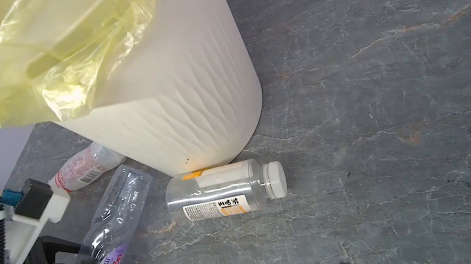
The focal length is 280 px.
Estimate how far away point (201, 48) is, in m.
0.252
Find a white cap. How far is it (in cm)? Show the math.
Position in the image: (274, 177)
Edges: (270, 162), (278, 197)
Size in pixels = sqrt((278 - 270)^2 + (197 - 162)^2) = 36 px
Actual size ≈ 3.9 cm
Distance = focal length * actual size / size in pixels = 280 * 3.9 / 36 = 30.3 cm
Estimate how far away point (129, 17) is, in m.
0.188
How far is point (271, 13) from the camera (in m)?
0.501
